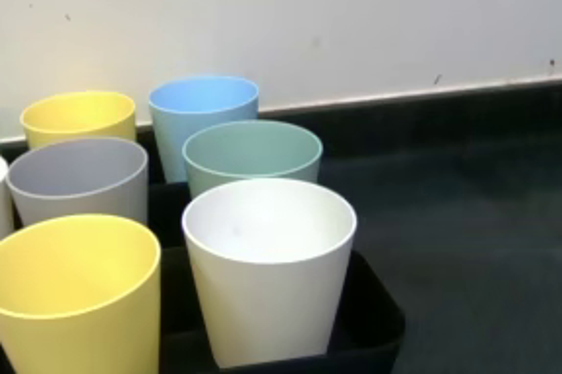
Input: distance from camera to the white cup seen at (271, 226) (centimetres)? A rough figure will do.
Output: 31
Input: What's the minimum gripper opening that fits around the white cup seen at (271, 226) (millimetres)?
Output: 65
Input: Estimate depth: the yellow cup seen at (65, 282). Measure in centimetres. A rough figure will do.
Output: 29
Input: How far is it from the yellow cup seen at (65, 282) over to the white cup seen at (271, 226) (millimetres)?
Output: 102
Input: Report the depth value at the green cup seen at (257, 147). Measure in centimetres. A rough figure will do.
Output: 37
